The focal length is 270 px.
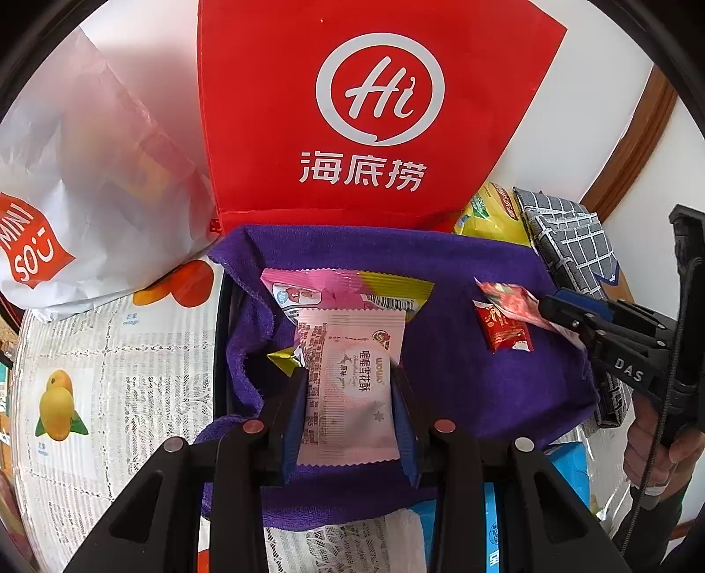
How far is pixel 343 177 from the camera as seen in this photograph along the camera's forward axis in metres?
0.184

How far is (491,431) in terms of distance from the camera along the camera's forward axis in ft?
0.589

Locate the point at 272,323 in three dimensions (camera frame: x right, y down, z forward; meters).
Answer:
(-0.054, 0.012, 0.188)

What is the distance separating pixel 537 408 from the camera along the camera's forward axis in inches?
7.67

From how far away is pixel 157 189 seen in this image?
5.78 inches

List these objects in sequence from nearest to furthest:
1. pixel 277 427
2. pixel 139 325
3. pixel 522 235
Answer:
pixel 277 427 < pixel 139 325 < pixel 522 235

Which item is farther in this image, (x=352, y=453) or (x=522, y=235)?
(x=522, y=235)

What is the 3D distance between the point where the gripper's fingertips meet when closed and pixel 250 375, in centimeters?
6.4

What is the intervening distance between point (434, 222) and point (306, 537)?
0.898 feet

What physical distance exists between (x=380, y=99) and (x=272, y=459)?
0.624 feet

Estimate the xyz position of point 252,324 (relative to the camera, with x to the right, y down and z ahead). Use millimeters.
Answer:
(-65, 12, 177)

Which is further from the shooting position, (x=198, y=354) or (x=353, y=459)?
(x=198, y=354)

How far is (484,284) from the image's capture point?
23.0 cm

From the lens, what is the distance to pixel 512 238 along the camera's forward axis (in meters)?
0.280

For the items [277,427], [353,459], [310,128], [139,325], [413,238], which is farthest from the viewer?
[413,238]

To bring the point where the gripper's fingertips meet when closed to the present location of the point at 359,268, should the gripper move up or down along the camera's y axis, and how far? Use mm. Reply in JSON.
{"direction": "up", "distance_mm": 68}

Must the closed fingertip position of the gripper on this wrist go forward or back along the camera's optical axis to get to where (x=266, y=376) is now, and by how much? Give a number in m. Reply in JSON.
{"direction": "forward", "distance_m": 0.041}

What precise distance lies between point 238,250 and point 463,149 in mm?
189

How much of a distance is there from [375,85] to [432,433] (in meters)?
0.180

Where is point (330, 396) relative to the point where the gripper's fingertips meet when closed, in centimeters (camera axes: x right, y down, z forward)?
(-0.8, 0.7, -1.0)

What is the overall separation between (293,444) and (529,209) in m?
0.355

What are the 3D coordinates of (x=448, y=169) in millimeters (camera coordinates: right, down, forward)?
(81, -109, 186)

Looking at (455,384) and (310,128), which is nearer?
(310,128)

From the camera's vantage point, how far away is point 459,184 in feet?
0.655

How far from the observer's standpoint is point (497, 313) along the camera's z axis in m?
0.217

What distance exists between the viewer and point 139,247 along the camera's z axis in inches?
6.12

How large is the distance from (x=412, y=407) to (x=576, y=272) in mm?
293
